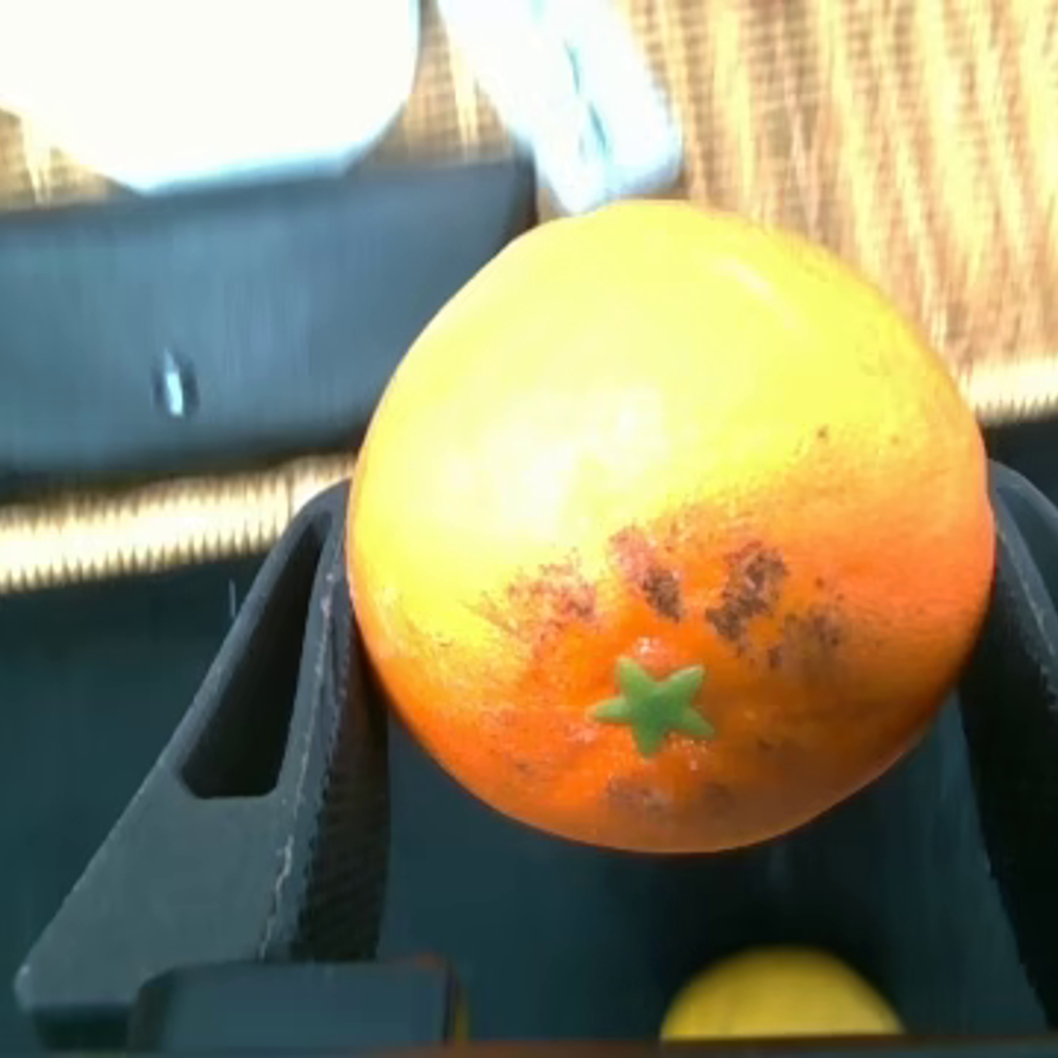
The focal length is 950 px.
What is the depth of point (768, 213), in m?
0.260
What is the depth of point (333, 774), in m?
0.082
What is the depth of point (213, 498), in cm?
19.4
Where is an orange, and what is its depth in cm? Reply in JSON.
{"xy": [671, 524], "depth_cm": 7.7}
